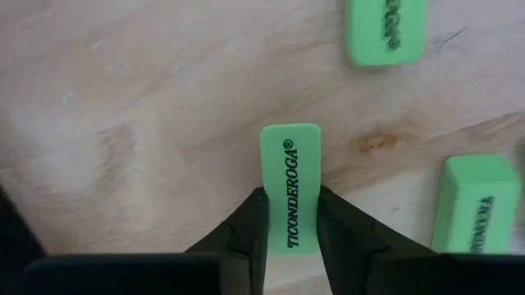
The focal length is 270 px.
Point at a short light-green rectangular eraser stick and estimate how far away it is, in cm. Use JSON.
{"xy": [385, 21], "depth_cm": 8.5}
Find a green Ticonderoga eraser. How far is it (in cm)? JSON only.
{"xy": [290, 142], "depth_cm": 9.3}
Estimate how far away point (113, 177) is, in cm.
11.2
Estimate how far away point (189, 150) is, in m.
0.109
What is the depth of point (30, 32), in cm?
9.5
